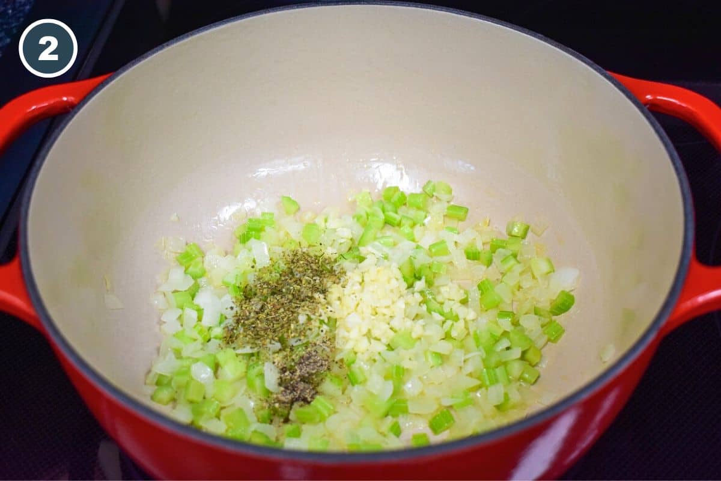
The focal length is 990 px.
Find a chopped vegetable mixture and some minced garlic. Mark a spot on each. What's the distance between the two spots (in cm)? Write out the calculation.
Chopped vegetable mixture: pixel (360, 325), depth ≈ 38.7 cm
Minced garlic: pixel (372, 307), depth ≈ 39.3 cm
Offset across the image ≈ 0.8 cm
Depth offset = 39.3 - 38.7 = 0.6 cm
Straight-line distance = √(offset across the image² + depth offset²) = √(0.8² + 0.6²) = 1.0 cm
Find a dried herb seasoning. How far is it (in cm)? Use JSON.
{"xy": [288, 321], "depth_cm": 38.7}
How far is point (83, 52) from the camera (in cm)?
44.8
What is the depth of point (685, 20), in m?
0.461
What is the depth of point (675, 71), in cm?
48.1
